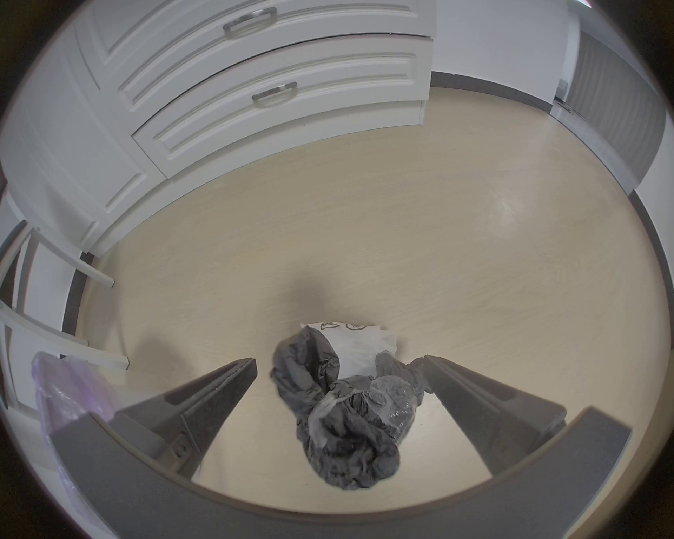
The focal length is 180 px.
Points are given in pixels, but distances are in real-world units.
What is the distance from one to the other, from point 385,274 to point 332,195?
7.46 inches

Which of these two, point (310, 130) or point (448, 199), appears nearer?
point (448, 199)

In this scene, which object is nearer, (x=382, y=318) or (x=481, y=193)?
(x=382, y=318)

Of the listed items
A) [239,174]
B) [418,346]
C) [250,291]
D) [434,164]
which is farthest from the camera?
[239,174]

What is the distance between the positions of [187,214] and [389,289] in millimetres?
561

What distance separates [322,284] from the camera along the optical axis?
262mm

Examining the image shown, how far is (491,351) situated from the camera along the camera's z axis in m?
0.183

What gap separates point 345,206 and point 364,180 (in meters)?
0.082

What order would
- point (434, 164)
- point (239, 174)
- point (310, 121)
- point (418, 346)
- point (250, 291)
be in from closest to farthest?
point (418, 346), point (250, 291), point (434, 164), point (310, 121), point (239, 174)

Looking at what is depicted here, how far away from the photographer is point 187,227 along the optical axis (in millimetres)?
391

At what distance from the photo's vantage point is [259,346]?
23.4 cm

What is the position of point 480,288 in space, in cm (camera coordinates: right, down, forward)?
(20.7, 2.6, 22.1)

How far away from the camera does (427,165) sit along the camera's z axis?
13.61 inches

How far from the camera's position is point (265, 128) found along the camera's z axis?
1.236 ft

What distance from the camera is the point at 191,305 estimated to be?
0.284 m

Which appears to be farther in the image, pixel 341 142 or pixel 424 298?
pixel 341 142

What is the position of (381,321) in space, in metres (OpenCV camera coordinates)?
(0.058, 0.066, 0.227)

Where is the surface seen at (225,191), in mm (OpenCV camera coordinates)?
(-300, -212, 421)

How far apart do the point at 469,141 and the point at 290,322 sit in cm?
64.8

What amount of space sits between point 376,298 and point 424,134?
1.610ft

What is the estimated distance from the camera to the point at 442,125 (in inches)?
17.07

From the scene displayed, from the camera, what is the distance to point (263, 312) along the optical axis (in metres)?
0.257

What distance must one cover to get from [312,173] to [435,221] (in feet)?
0.923
